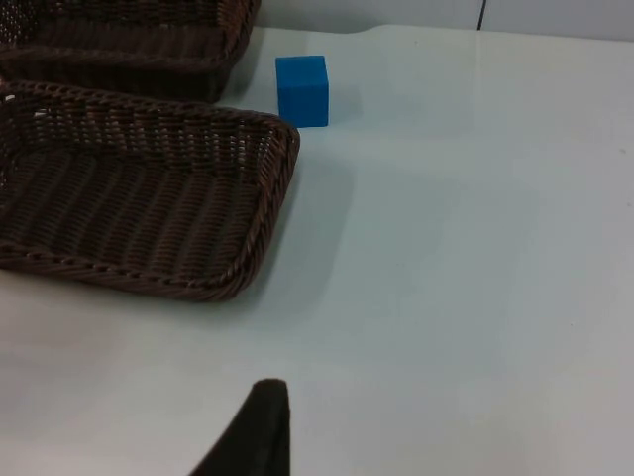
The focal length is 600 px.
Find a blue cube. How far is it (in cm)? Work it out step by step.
Location: (302, 76)
Opposite edges: (301, 57), (305, 126)
Size in the image = sqrt((305 - 301)^2 + (126 - 57)^2) = 69 px
Actual size ≈ 6.6 cm
Depth = focal length * actual size / size in the image = 600 * 6.6 / 69 = 57.4 cm
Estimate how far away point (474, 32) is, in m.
0.717
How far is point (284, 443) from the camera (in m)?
0.100
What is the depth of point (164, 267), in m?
0.472
